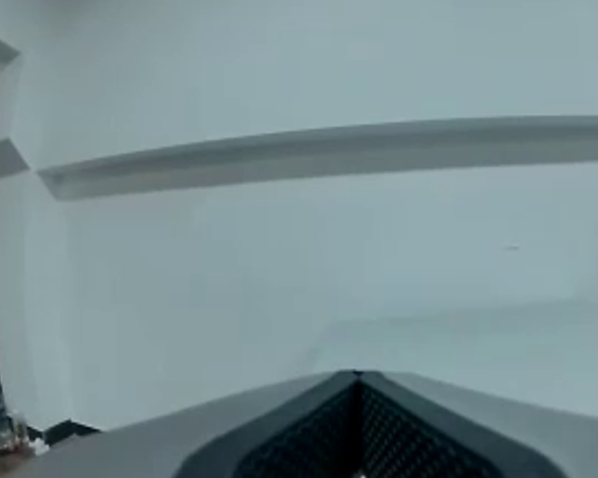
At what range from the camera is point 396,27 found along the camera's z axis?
3.567 feet

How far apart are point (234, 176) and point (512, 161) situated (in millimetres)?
1136

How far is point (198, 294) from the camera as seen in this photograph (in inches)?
56.24

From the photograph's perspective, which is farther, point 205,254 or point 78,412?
point 78,412

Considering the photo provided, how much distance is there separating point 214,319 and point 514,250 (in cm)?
123.5

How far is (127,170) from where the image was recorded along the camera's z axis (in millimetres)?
1543

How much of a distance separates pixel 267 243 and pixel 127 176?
0.794 meters

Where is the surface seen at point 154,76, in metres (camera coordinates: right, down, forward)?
(-0.660, -0.702, 1.355)

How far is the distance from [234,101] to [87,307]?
1256mm

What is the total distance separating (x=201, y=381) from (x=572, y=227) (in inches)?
65.43

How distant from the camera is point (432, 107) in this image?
1053 millimetres

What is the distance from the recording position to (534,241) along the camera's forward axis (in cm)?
108.4

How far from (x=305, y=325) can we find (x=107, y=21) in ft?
5.902

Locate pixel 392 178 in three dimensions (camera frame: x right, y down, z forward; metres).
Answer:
(0.356, -0.230, 1.232)

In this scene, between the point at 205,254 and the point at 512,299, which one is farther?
the point at 205,254

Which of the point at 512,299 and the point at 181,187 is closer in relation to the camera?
the point at 512,299

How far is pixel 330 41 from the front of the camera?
115.4 centimetres

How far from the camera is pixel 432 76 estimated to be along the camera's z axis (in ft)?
3.455

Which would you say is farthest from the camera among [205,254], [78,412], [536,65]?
[78,412]

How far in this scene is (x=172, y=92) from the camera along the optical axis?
1.325 metres

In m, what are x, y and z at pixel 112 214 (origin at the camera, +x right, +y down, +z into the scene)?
(-0.913, -0.105, 1.565)

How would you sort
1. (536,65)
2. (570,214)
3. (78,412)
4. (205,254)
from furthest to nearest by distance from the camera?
(78,412)
(205,254)
(570,214)
(536,65)

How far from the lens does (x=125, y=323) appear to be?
153.2 centimetres
